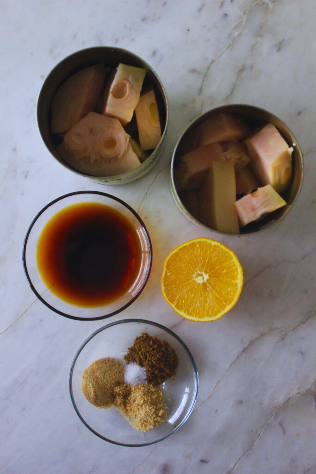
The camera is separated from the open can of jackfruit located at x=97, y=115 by 0.311 metres.
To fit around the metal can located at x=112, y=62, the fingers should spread 0.087 metres.
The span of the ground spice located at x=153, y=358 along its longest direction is 0.043 metres.
